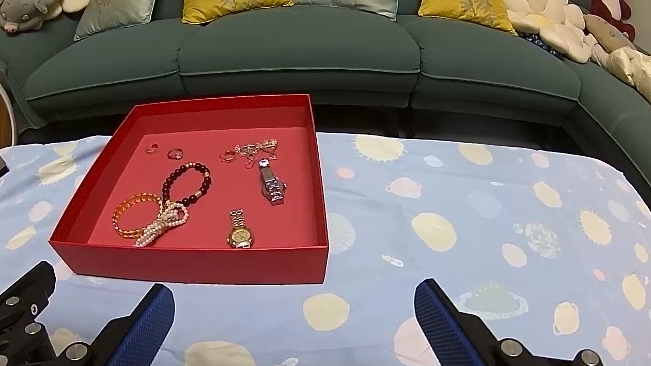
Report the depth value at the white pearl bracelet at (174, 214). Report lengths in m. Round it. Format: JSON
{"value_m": 0.29}
